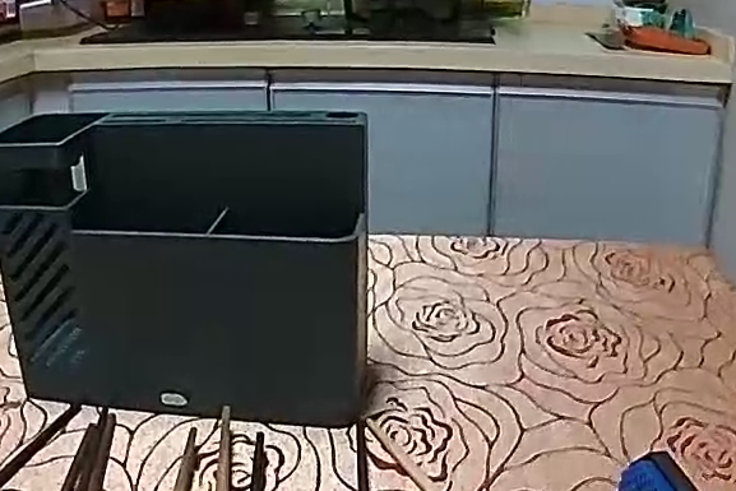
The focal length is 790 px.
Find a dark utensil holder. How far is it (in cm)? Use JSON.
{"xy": [181, 263], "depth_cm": 41.1}
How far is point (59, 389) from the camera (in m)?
0.464
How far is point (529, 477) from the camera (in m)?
0.384
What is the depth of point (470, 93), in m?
1.201
